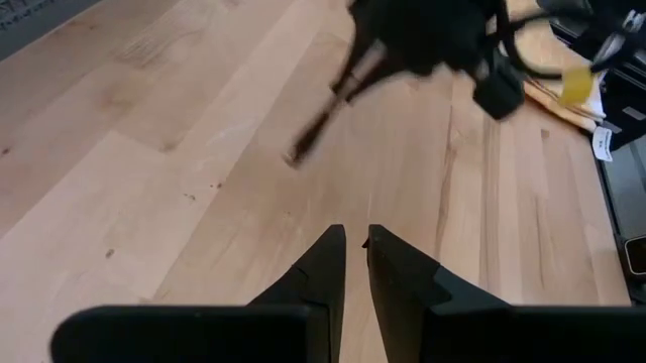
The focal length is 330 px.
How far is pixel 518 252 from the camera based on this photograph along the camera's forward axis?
0.328 m

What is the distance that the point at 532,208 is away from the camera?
1.208ft

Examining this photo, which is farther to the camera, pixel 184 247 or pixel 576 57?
pixel 576 57

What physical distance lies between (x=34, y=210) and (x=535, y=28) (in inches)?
27.35

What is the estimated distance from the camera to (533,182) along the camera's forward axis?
1.290ft

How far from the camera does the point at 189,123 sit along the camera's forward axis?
0.278 meters

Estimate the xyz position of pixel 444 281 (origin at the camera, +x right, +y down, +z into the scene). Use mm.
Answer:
(24, 20, 66)

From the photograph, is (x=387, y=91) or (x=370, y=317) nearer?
(x=370, y=317)

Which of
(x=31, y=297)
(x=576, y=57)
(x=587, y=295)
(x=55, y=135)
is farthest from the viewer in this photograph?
(x=576, y=57)

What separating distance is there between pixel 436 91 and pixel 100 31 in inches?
14.62

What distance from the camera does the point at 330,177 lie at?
298mm

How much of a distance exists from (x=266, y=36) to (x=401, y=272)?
14.07 inches

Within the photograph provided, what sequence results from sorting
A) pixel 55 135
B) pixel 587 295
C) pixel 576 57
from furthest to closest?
1. pixel 576 57
2. pixel 587 295
3. pixel 55 135

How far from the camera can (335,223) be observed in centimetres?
27.7

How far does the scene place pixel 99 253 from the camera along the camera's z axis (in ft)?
0.688

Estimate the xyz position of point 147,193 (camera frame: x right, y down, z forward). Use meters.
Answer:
(-0.130, 0.006, 0.238)

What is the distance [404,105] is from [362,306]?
0.784 ft

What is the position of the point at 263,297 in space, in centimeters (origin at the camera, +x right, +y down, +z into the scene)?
(-1.2, 2.1, 6.2)

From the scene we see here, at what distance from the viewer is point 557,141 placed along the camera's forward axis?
45.8 cm

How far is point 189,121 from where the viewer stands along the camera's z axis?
0.279 meters

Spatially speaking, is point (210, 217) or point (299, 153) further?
point (299, 153)

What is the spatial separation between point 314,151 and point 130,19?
0.725ft

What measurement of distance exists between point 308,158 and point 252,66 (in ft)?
0.394
